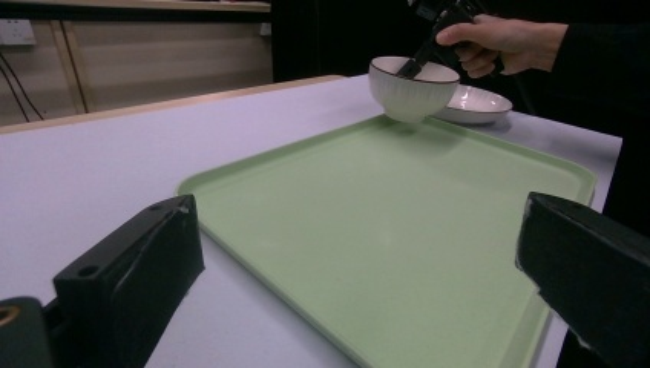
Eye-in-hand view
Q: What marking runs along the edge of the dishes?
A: A thin dark rim line
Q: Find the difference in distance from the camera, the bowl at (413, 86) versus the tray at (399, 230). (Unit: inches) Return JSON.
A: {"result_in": 4.9}
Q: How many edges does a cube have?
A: Twelve edges
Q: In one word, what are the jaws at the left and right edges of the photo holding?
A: Nothing
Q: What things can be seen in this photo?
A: A green tray, two white dishes, a white table, a person's hand holding a black tool, a wall socket with cables, and black gripper jaws.
